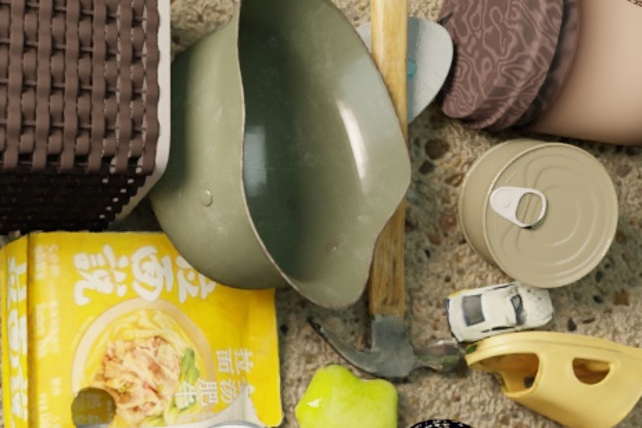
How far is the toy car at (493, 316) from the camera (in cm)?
114.9
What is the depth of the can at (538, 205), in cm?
113.9
